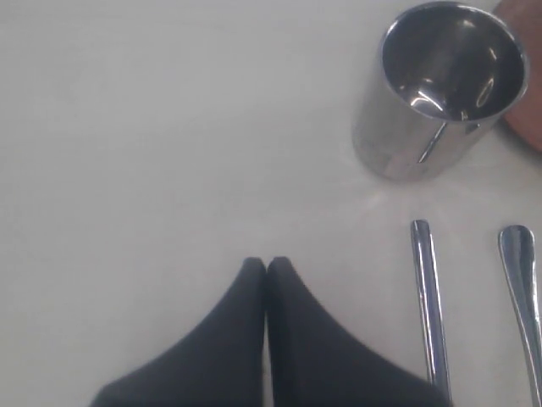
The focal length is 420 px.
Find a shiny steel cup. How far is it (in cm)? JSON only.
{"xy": [452, 67], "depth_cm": 24.7}
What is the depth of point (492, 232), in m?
0.255
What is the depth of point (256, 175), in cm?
27.5
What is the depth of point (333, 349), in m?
0.070
